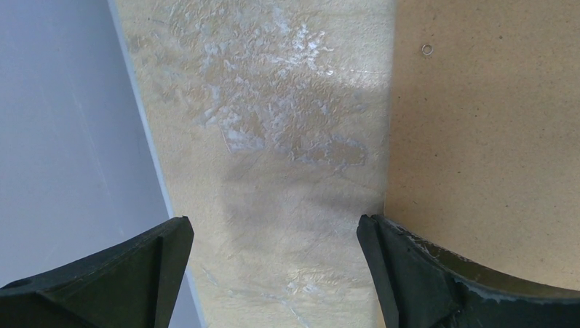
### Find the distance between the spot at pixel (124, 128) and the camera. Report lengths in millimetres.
roughly 189 mm

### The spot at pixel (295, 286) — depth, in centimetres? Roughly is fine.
roughly 18 cm

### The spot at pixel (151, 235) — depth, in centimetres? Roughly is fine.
roughly 11 cm

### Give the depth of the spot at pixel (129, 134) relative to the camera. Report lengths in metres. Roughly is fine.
roughly 0.19 m

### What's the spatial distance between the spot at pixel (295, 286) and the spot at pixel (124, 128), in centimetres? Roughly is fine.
roughly 14 cm

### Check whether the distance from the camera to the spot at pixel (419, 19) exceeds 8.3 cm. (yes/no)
yes

